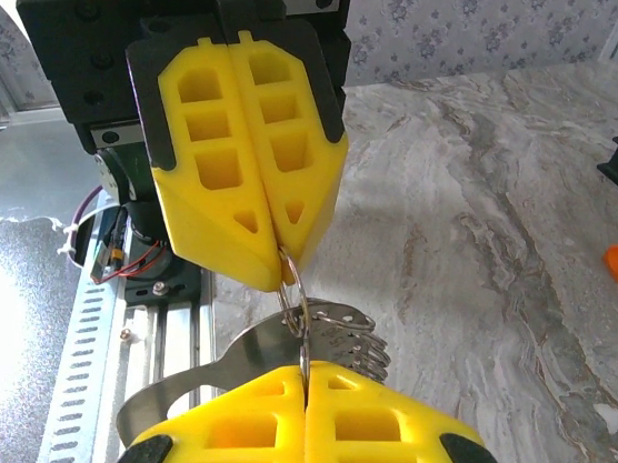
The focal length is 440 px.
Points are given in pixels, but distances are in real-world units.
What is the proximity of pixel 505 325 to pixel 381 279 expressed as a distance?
114 mm

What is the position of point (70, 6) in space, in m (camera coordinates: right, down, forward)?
(-0.064, -0.060, 0.113)

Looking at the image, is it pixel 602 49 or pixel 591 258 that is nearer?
pixel 591 258

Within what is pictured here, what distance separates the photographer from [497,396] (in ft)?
1.116

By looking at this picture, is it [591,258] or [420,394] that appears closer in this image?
[420,394]

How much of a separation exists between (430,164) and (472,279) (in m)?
0.175

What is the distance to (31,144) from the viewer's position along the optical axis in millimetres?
580

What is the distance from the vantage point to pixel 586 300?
39.8cm

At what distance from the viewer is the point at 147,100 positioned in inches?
4.19

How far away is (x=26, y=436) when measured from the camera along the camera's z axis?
0.325m

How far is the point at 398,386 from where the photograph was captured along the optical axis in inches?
13.64

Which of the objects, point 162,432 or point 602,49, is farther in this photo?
point 602,49

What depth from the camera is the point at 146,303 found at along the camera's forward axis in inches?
15.82

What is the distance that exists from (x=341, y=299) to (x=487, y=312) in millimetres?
130

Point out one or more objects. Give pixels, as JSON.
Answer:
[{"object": "keys", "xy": [352, 340]}, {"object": "keyring", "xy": [295, 295]}]

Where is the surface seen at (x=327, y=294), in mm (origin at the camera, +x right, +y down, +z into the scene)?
(17, 59, 408)

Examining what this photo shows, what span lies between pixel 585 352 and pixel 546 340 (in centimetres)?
3.0

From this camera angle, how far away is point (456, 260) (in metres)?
0.433
